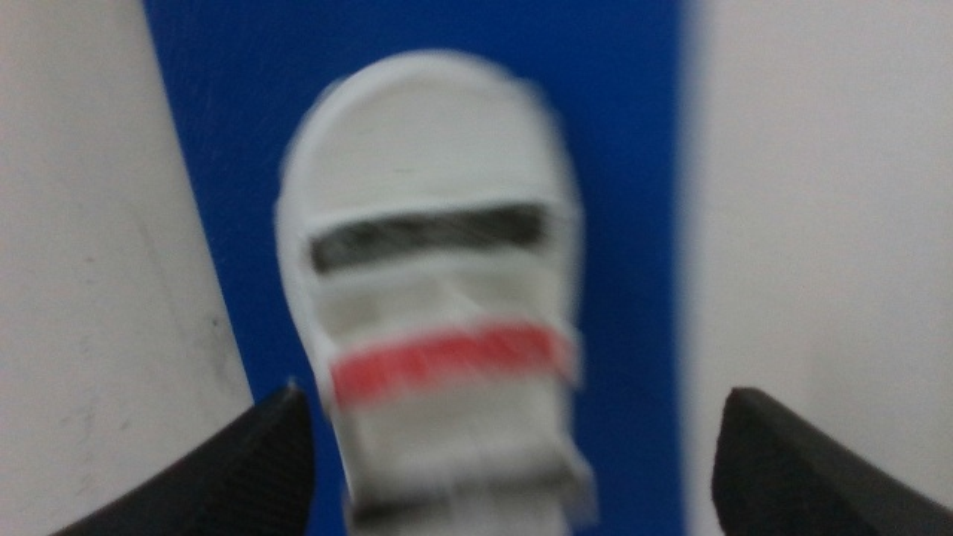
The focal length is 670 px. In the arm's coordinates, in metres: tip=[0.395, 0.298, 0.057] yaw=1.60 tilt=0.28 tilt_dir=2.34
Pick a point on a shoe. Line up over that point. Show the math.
Shoe: pixel (432, 283)
Where the gripper would land: (487, 418)
Offset right in the picture ≈ -0.009 m
Offset up in the picture ≈ 0.026 m
Picture right, in the arm's axes = (cos(yaw), sin(yaw)) = (cos(1.60), sin(1.60)) = (-0.029, 1.000)
Picture up, in the arm's axes = (-sin(yaw), cos(yaw)) = (-1.000, -0.029)
Move = offset right × picture right + offset up × picture up = -0.009 × (-0.029, 1.000) + 0.026 × (-1.000, -0.029) = (-0.026, -0.010) m
Target = tip + move = (0.395, 0.298) + (-0.026, -0.010) = (0.369, 0.288) m
Distance to move = √((-0.026)² + (-0.010)²) = 0.028 m
Already lined up (within 0.02 m)? 0.028 ≥ 0.02, so no
